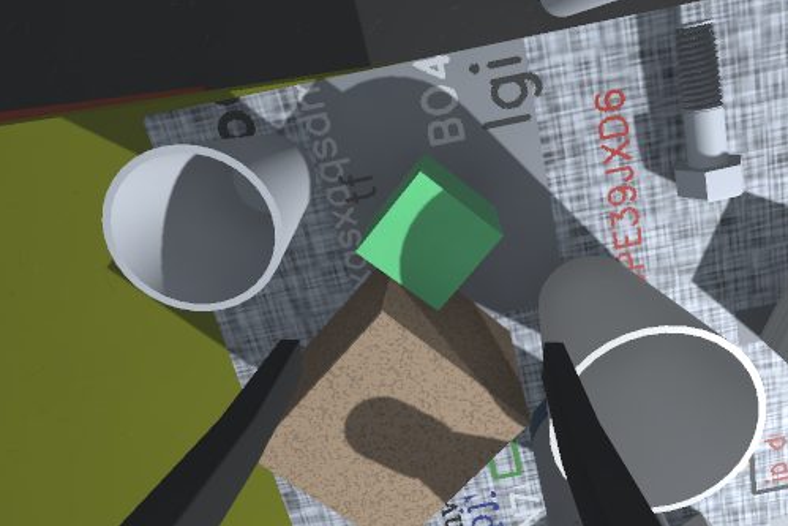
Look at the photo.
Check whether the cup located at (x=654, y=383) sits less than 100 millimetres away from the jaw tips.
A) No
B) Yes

A

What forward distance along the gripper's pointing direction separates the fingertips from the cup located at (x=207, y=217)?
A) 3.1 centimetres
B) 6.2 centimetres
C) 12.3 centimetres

C

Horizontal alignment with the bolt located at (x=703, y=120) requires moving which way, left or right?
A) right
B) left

A

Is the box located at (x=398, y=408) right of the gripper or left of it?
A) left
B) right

A

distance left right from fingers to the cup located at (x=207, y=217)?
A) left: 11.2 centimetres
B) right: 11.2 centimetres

A

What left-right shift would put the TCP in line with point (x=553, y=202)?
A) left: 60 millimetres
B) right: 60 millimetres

B

